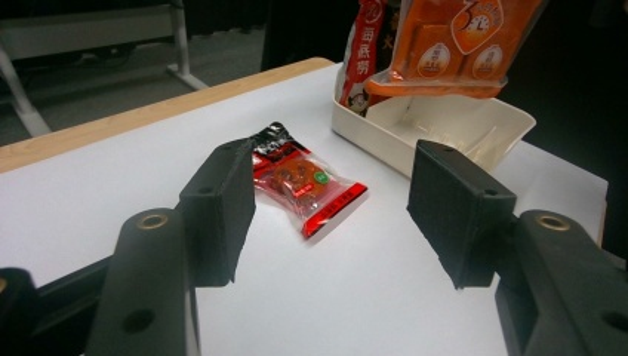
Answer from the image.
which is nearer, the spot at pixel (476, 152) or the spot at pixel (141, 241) the spot at pixel (141, 241)
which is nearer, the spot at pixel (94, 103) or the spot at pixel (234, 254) the spot at pixel (234, 254)
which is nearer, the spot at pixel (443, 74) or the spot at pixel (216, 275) the spot at pixel (216, 275)
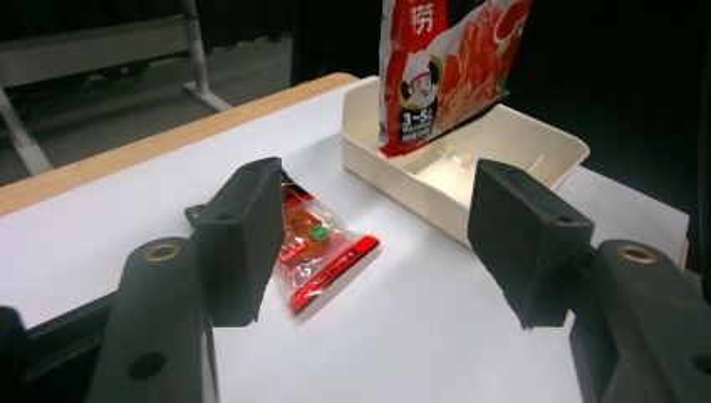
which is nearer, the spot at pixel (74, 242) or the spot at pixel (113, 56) the spot at pixel (74, 242)
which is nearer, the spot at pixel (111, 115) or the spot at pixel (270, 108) the spot at pixel (270, 108)
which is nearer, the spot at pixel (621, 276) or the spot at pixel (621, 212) the spot at pixel (621, 276)
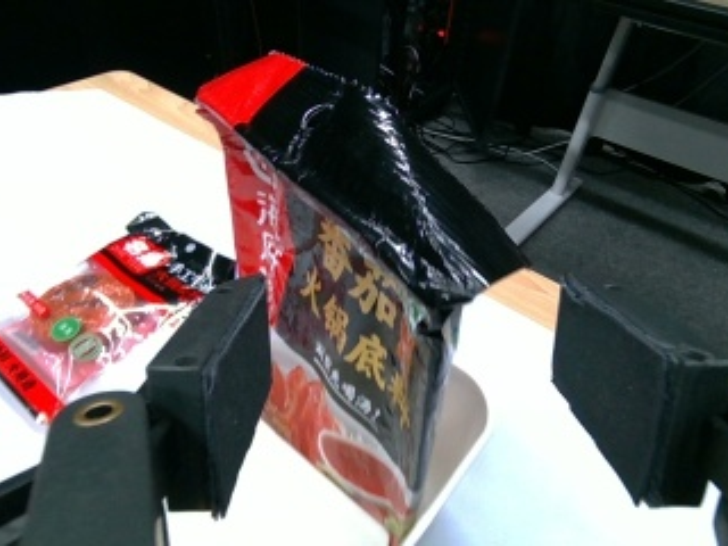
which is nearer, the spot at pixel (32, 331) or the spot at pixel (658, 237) the spot at pixel (32, 331)
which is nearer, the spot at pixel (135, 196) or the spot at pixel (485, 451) the spot at pixel (485, 451)
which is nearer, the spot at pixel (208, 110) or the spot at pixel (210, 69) the spot at pixel (208, 110)
